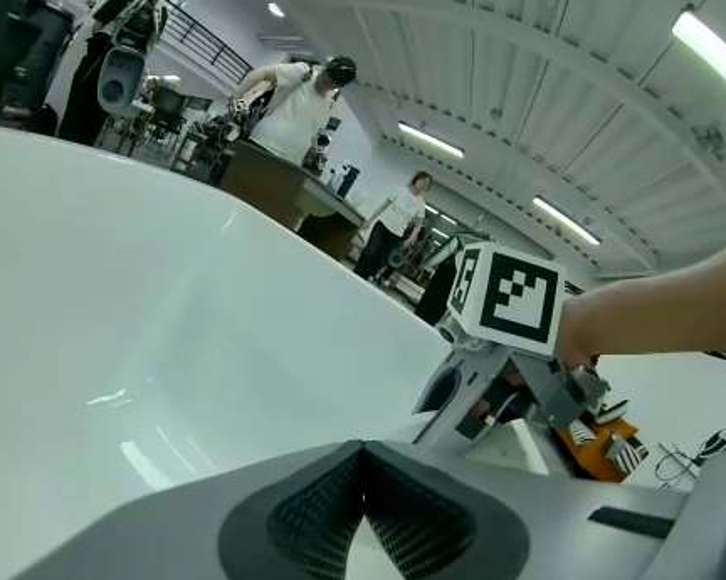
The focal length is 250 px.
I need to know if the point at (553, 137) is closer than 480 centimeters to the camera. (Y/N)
Y
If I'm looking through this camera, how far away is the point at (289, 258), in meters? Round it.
It's about 0.48 meters away.
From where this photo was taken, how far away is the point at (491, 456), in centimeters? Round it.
It's about 17 centimeters away.
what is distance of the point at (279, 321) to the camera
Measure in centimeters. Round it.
46 centimeters.
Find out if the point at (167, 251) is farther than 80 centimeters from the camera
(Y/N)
N
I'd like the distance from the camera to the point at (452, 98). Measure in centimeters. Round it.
Around 298 centimeters.
